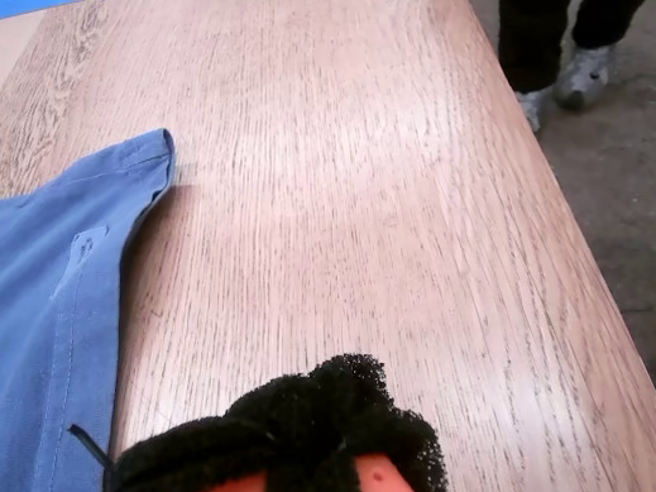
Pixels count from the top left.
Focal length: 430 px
* **point column 6, row 491 range from camera:** 12.7 cm
* **depth to point column 32, row 134:** 24.0 cm
* **distance from camera to point column 111, row 181:** 19.6 cm
